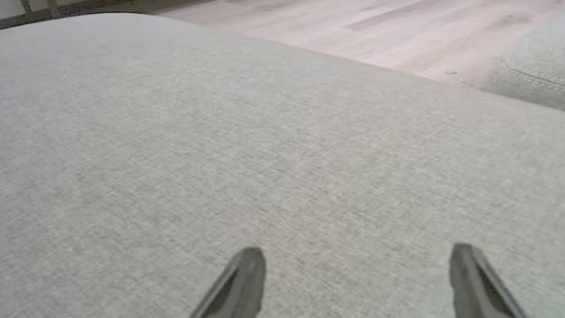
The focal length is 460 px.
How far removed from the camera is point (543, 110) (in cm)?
24.7

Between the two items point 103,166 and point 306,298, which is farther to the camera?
point 103,166

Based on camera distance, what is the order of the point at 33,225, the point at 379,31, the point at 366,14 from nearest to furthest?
the point at 33,225
the point at 379,31
the point at 366,14

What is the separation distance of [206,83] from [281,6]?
197.8 cm

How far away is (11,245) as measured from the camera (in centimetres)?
16.5

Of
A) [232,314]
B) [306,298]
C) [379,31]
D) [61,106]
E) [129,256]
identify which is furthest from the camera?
[379,31]

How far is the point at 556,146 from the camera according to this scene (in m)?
0.20

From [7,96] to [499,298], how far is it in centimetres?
30.1

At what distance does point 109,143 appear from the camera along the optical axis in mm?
224

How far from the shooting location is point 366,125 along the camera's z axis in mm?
222

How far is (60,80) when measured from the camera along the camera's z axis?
0.31 m

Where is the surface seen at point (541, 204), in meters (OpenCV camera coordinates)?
(0.092, 0.015, 0.152)

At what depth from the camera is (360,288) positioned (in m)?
0.12

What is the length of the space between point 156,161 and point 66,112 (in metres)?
0.09

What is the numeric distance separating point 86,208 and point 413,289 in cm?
12.3

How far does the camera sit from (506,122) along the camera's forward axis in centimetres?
22.5

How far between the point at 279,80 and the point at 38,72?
165mm

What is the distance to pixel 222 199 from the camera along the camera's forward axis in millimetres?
172

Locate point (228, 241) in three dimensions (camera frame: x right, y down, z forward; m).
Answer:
(-0.018, 0.027, 0.151)

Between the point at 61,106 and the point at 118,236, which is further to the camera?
the point at 61,106

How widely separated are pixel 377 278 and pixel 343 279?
10mm

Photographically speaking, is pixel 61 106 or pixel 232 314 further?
pixel 61 106

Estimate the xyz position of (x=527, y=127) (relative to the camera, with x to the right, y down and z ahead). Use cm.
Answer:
(12.2, -1.7, 21.8)
